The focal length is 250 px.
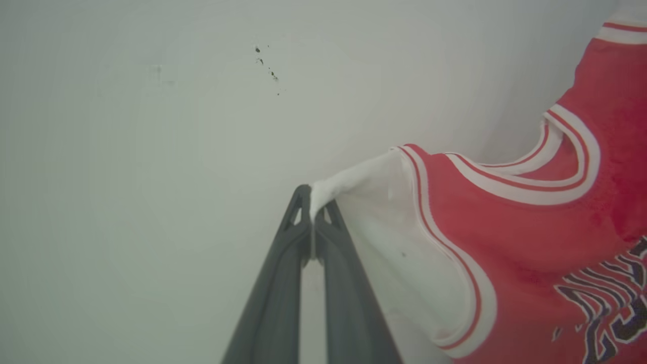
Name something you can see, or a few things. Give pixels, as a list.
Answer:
- pale wall (152, 152)
- garment (530, 237)

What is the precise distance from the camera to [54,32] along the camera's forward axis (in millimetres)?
181

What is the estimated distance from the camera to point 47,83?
0.186 metres
